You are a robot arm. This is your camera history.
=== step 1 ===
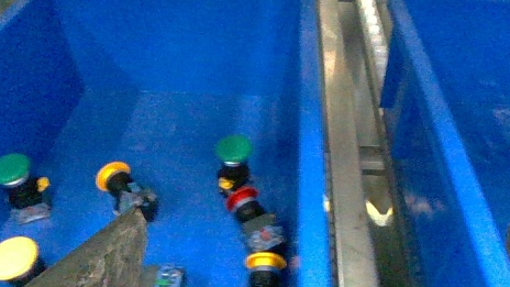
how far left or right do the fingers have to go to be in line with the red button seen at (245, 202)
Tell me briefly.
Looks like 0.046 m left.
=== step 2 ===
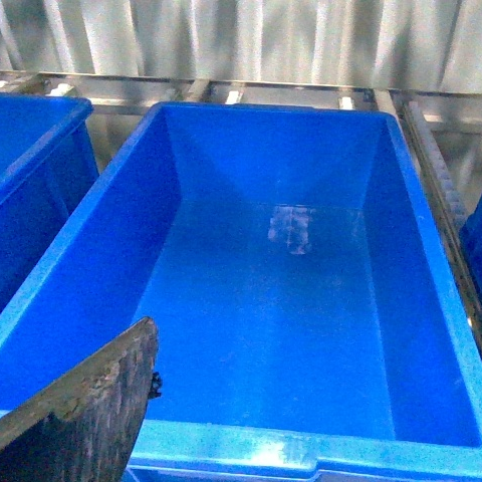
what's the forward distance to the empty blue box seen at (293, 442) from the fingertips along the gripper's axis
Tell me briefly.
0.057 m.
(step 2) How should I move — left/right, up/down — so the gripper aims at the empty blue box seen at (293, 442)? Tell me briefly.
Approximately 0.003 m left and 0.131 m down.
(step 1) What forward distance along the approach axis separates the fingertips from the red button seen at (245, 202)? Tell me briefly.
0.286 m ahead.
